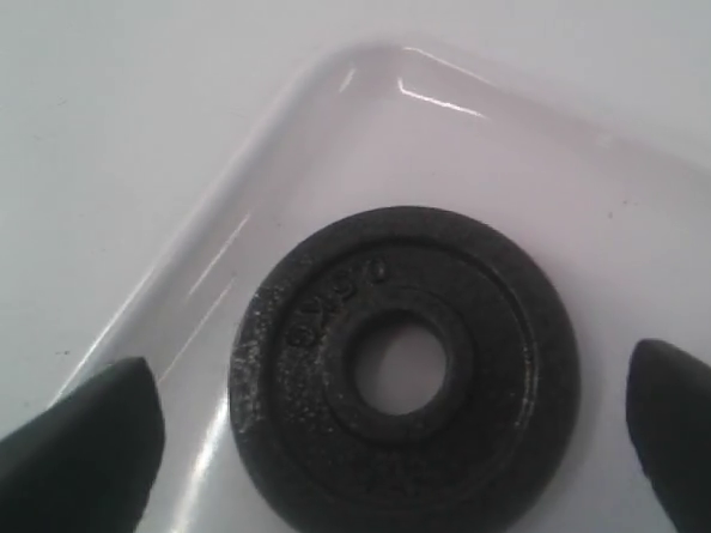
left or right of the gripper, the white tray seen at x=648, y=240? Right.
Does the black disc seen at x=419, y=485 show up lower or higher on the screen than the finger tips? Lower.
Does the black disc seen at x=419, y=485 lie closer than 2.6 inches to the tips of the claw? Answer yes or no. Yes.
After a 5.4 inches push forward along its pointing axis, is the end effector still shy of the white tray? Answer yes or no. No.
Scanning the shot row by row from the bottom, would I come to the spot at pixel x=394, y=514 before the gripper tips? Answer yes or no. Yes.
